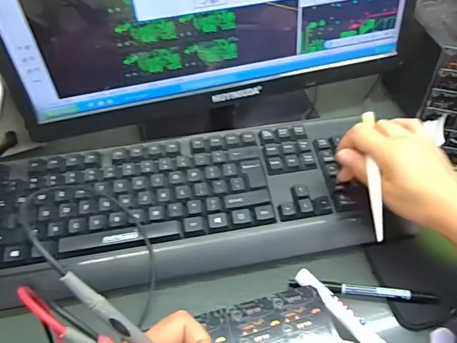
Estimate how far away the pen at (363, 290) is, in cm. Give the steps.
Opposite edges: (288, 285), (439, 300)
Actual span parallel to the image plane ≈ 14.6 cm
Apparent span = √((439 - 288)² + (300 - 285)²) = 152 px
Focal length ≈ 420 px
Depth = focal length · actual span / apparent span = 420 · 14.6 / 152 = 40.3 cm
